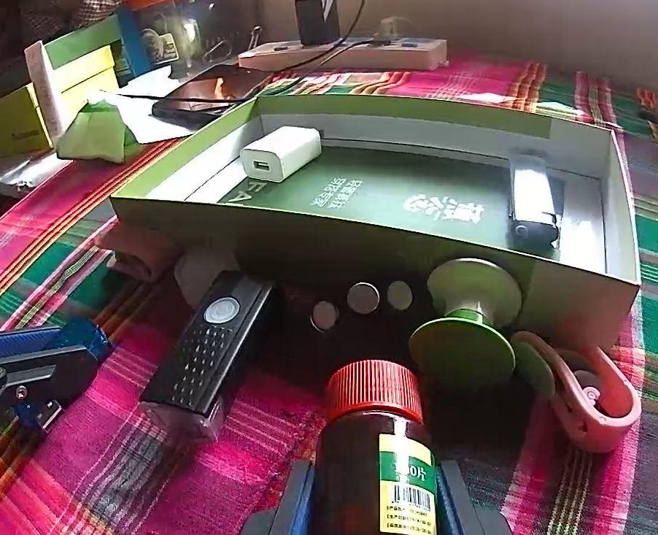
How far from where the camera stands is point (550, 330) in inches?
5.80

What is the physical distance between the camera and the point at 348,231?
163 mm

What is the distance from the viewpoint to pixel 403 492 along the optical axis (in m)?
0.088

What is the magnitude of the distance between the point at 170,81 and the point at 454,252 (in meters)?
0.406

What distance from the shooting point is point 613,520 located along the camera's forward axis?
0.314 feet

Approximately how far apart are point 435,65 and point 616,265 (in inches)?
15.07

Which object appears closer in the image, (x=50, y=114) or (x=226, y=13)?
(x=50, y=114)

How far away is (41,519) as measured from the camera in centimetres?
12.1

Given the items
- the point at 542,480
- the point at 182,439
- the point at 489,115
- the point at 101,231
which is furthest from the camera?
the point at 101,231

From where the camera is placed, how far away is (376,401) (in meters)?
0.109

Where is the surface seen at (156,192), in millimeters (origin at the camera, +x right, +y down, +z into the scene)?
(-100, -47, 246)

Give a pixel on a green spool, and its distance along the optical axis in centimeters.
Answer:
[465, 340], 12.6 centimeters

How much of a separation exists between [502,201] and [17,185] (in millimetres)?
507

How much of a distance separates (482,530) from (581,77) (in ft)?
1.775

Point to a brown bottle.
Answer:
[351, 501]

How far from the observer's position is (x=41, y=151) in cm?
50.7

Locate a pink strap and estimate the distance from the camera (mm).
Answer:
(600, 402), 116 mm

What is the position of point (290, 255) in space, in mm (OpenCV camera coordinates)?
(-16, -5, 183)

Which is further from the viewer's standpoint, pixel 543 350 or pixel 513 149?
pixel 513 149

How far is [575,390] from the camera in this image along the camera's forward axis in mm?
114
